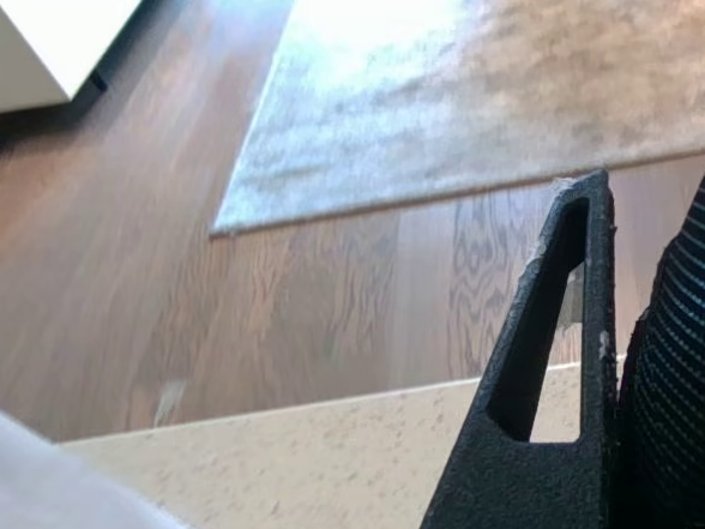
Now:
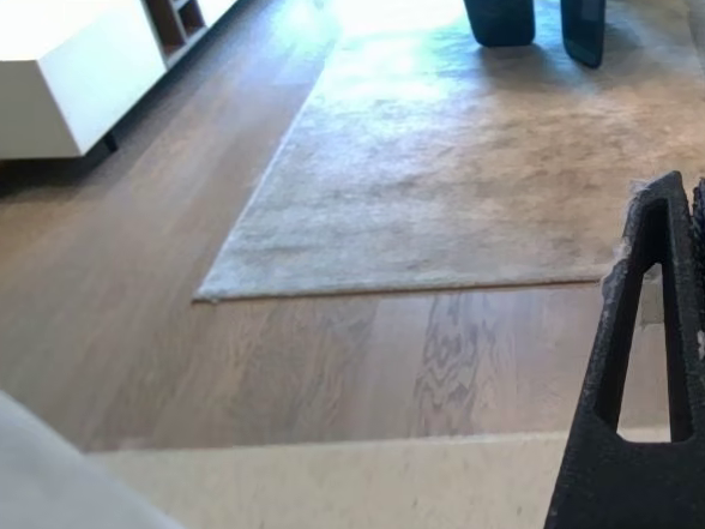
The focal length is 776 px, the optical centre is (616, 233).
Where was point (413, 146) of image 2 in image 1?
[412, 48]
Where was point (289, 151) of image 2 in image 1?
[283, 69]
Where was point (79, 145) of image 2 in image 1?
[66, 89]
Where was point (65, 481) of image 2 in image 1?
[37, 480]
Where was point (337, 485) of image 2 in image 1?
[359, 448]
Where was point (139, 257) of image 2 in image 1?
[149, 198]
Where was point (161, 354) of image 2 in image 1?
[187, 294]
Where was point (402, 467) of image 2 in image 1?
[434, 418]
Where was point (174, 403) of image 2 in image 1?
[208, 342]
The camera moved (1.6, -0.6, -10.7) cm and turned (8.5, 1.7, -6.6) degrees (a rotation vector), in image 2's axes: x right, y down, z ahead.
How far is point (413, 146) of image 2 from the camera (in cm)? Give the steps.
Same point in image 1: (412, 48)
Lens distortion: small
With the camera's turn undone = (412, 48) rotated by (-8.5, -1.7, 6.6) degrees = (409, 142)
Shift in x = 409 - 413 = -4 px, too small to triangulate
Depth by eye ≈ 252.3 cm
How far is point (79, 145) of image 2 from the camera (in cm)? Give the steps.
Same point in image 1: (66, 89)
Lens distortion: too large to triangulate
Depth by eye ≈ 221.6 cm
